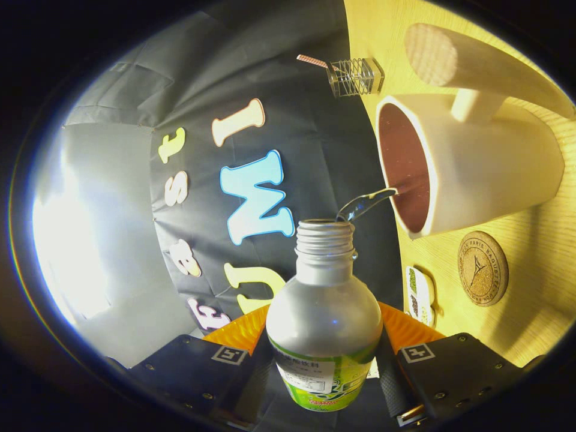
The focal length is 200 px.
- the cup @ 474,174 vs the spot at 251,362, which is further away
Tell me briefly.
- I'd go with the spot at 251,362.
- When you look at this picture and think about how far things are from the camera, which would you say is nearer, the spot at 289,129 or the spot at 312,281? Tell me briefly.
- The spot at 312,281 is the nearer one.
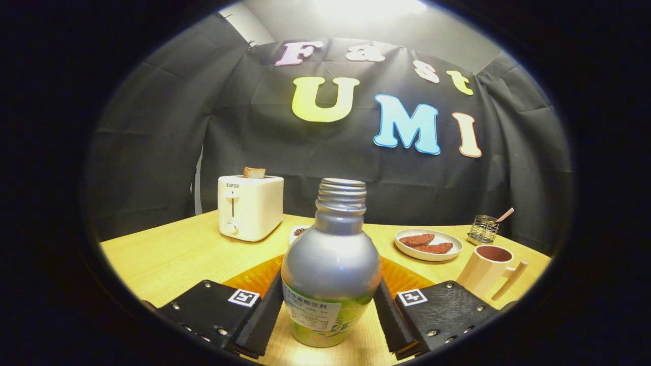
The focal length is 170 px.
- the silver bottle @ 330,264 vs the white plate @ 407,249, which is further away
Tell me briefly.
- I'd go with the white plate.
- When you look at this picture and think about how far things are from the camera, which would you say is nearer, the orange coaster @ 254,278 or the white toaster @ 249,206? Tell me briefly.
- The orange coaster is the nearer one.
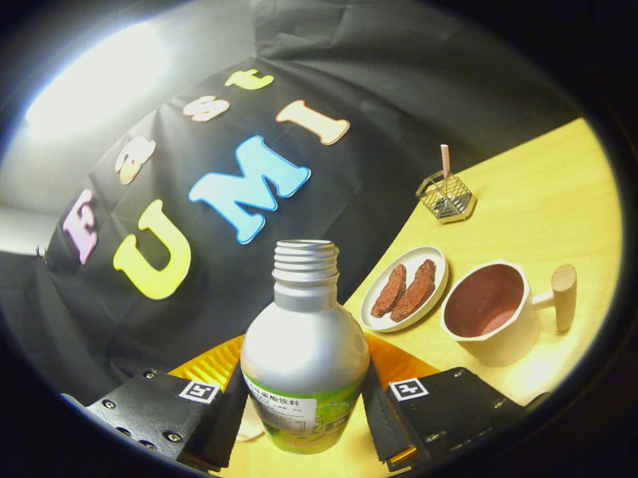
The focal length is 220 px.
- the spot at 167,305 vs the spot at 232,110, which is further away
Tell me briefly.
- I'd go with the spot at 232,110.
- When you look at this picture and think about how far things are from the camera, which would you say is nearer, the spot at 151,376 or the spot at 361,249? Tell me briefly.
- The spot at 151,376 is the nearer one.
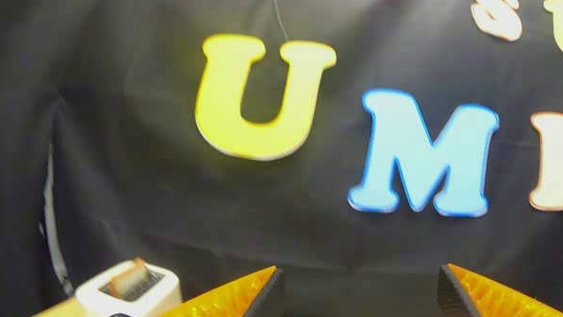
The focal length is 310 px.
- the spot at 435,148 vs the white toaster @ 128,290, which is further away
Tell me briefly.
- I'd go with the spot at 435,148.
